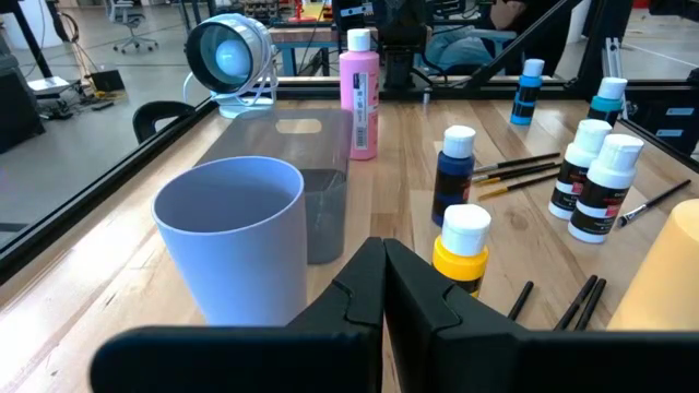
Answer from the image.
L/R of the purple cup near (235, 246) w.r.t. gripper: left
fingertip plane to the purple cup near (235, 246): 47 millimetres
